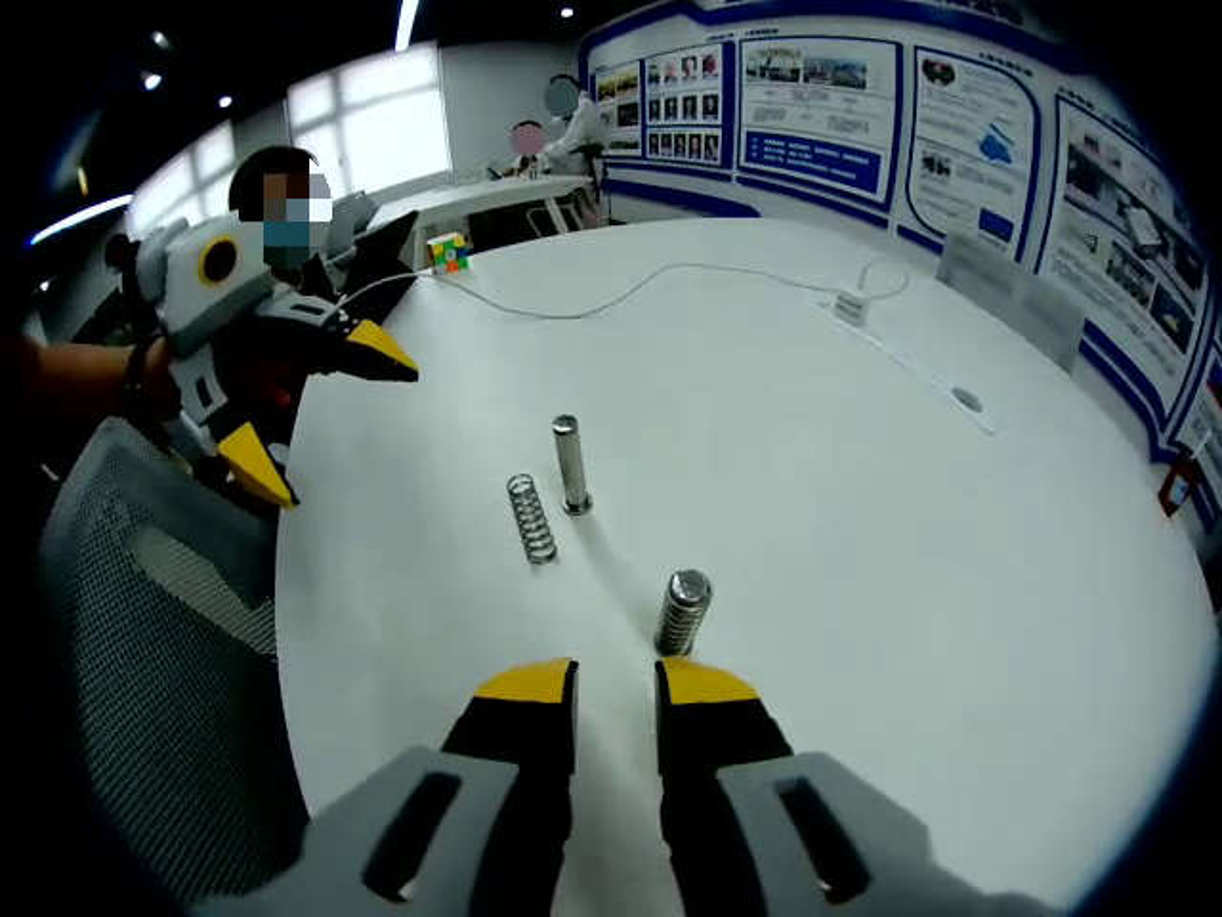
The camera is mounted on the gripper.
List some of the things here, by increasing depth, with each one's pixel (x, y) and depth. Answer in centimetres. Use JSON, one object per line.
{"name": "metal bolt with spring", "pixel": [688, 595], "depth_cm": 12.1}
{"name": "metal spring", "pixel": [676, 631], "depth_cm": 13.9}
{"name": "silver metal pin", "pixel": [566, 432], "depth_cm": 17.5}
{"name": "metal spring", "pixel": [539, 545], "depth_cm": 19.9}
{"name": "colorful puzzle cube", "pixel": [449, 253], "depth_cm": 53.2}

